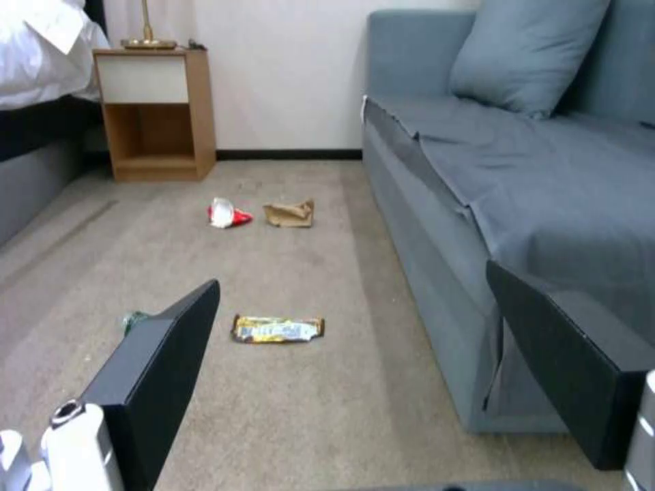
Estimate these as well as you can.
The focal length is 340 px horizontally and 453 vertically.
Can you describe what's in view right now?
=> Between my two dark gripper fingers there's a beige carpet with several bits of litter on it, with a grey-blue sofa on the right and a bed and wooden nightstand at the back left.
What's the z-distance of the red-and-white packet near (227, 215) from the camera?
=> The red-and-white packet near (227, 215) sits 1.19 meters from the camera.
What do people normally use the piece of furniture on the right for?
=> Sitting or lounging on.
So how far away from us is the gold wrapper near (278, 329) in this picture?
=> Relative to the camera, the gold wrapper near (278, 329) sits at a depth of 0.76 meters.
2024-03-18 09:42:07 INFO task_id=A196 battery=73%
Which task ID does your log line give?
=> The task ID in the log line is A196.
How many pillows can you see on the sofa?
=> Just one.
Give me the depth of the spot at (243, 119).
=> The estimated depth of the spot at (243, 119) from the camera is 1.82 meters.
In this image, is the tan paper bag near (290, 213) over 2 meters away from the camera? True or false?
=> False
